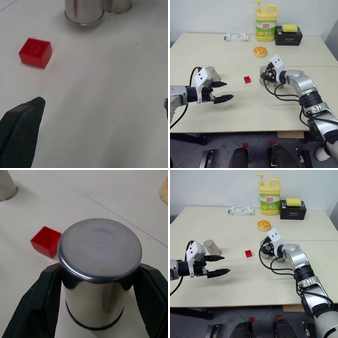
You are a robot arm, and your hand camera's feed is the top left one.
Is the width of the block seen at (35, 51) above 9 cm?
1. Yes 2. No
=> 2. No
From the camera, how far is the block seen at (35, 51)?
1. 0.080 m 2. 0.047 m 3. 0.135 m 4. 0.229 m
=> 4. 0.229 m
